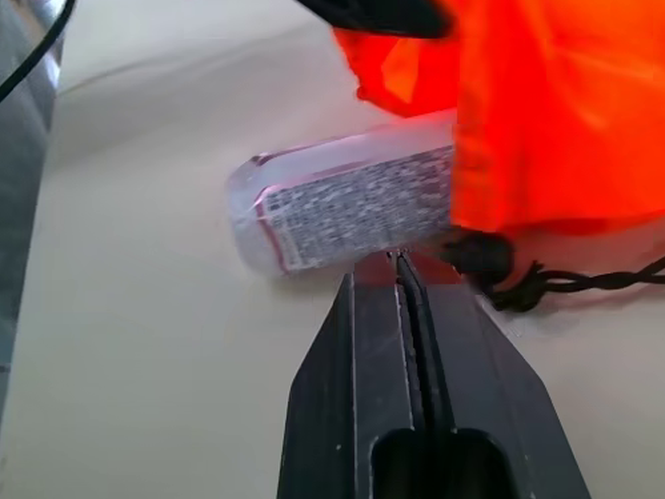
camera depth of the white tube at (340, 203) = 16.2 centimeters
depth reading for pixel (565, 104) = 14.1 centimeters
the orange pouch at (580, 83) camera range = 14.2 centimeters
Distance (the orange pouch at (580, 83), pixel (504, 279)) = 6.0 centimeters
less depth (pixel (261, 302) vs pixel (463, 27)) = pixel (463, 27)
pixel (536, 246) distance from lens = 16.7 centimeters
